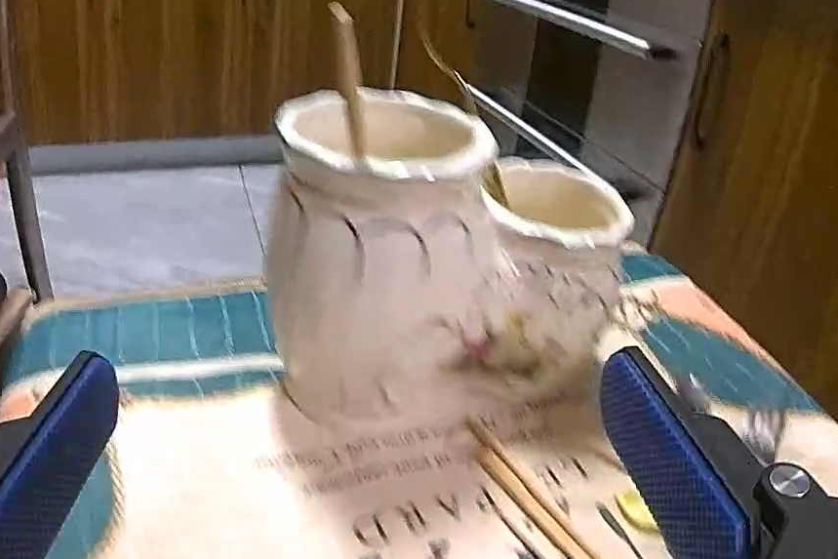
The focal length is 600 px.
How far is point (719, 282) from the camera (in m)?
0.637
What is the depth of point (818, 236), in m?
0.492
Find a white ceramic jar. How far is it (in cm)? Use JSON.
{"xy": [379, 259], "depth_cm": 20.9}
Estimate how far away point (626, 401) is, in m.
0.098
